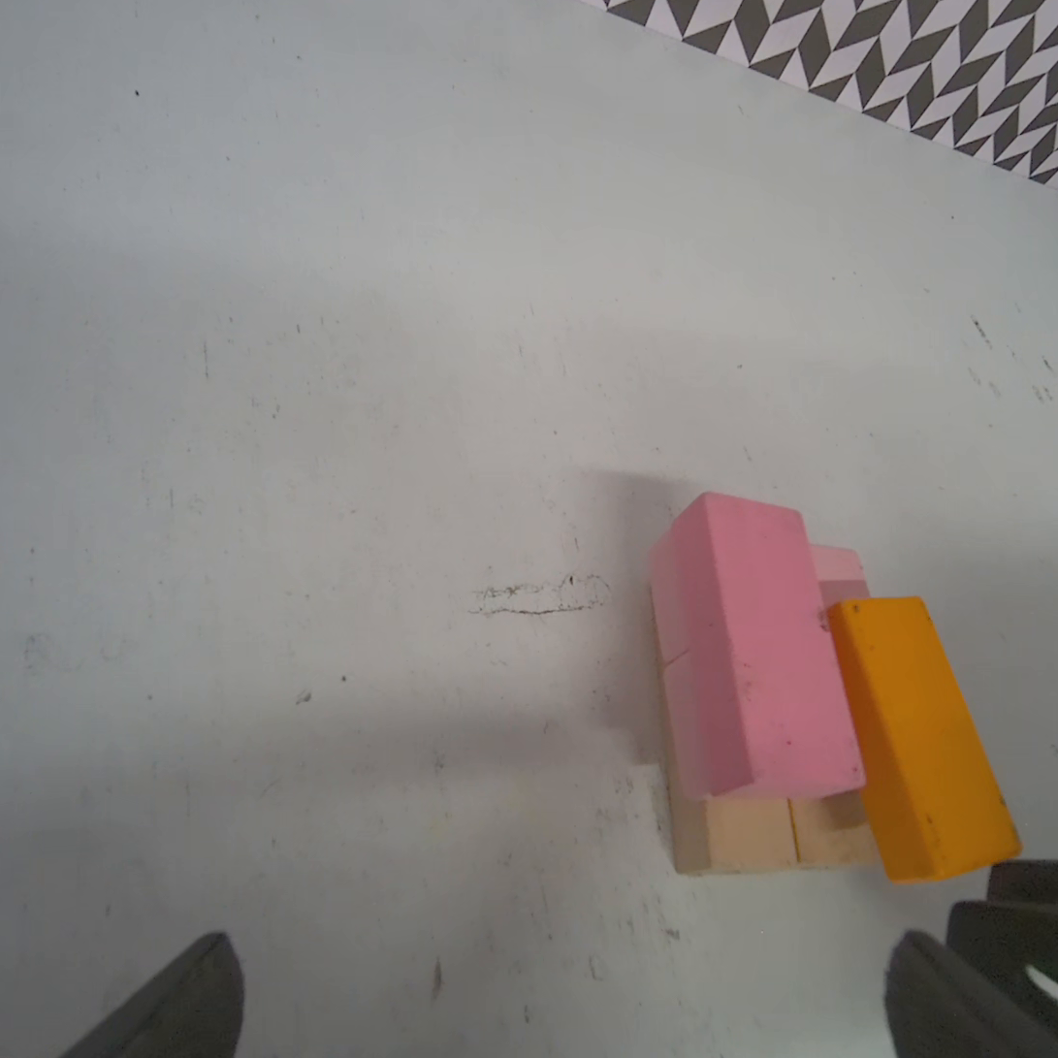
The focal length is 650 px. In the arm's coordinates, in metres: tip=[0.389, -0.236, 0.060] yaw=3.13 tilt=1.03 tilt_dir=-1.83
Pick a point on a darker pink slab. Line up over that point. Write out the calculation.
Darker pink slab: pixel (753, 654)
Spot straight below the gripper: (464, 972)
Error right in the image ≈ 0.049 m
Error up in the image ≈ 0.056 m
Image right, in the arm's axes = (cos(yaw), sin(yaw)) = (cos(3.13), sin(3.13)) = (-1.000, 0.012)
Image up, in the arm's axes = (-sin(yaw), cos(yaw)) = (-0.012, -1.000)
Move = error right * image right + error up * image up = 0.049 * (-1.000, 0.012) + 0.056 * (-0.012, -1.000) = (-0.050, -0.055) m
Goal = tip + move = (0.389, -0.236) + (-0.050, -0.055) = (0.339, -0.291) m
Length of the move = sqrt((-0.050)^2 + (-0.055)^2) = 0.074 m
Lined up already (within 0.02 m)? 0.074 >= 0.02, so no
